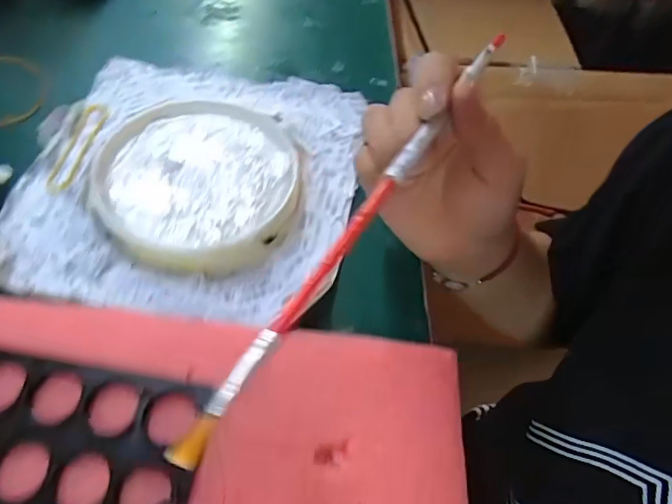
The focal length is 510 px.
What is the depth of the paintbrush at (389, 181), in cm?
18.9
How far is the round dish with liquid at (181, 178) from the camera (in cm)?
31.6
